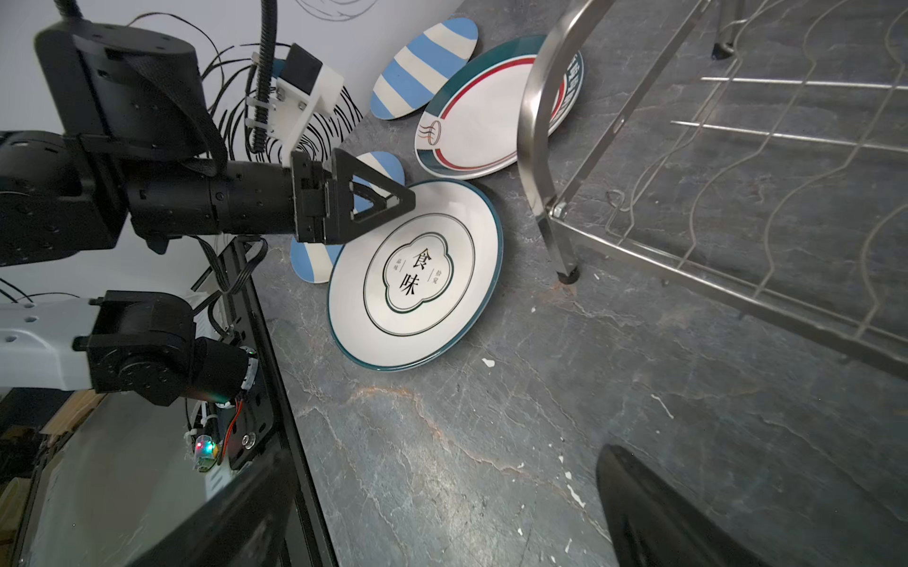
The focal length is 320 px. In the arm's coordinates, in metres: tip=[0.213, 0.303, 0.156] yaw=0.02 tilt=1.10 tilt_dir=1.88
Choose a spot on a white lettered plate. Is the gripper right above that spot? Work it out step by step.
White lettered plate: pixel (414, 278)
Spot straight below the gripper: (552, 477)
Error right in the image ≈ -0.109 m
Error up in the image ≈ 0.170 m
Image right, in the arm's axes = (cos(yaw), sin(yaw)) = (cos(0.02), sin(0.02)) = (1.000, 0.020)
Image up, in the arm's axes = (-sin(yaw), cos(yaw)) = (-0.020, 1.000)
Move = error right · image right + error up · image up = -0.109 · (1.000, 0.020) + 0.170 · (-0.020, 1.000) = (-0.112, 0.168) m
Goal = tip + move = (0.213, 0.303) + (-0.112, 0.168) = (0.101, 0.471) m
Length of the move = √((-0.112)² + 0.168²) = 0.202 m
Lined up (within 0.02 m)? 0.202 ≥ 0.02, so no
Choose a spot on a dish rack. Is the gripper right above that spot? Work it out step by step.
Dish rack: pixel (790, 274)
Spot straight below the gripper: (552, 477)
Error right in the image ≈ 0.157 m
Error up in the image ≈ 0.095 m
Image right, in the arm's axes = (cos(yaw), sin(yaw)) = (cos(0.02), sin(0.02)) = (1.000, 0.020)
Image up, in the arm's axes = (-sin(yaw), cos(yaw)) = (-0.020, 1.000)
Move = error right · image right + error up · image up = 0.157 · (1.000, 0.020) + 0.095 · (-0.020, 1.000) = (0.155, 0.098) m
Goal = tip + move = (0.213, 0.303) + (0.155, 0.098) = (0.368, 0.401) m
Length of the move = √(0.155² + 0.098²) = 0.183 m
Lined up (within 0.02 m)? 0.183 ≥ 0.02, so no
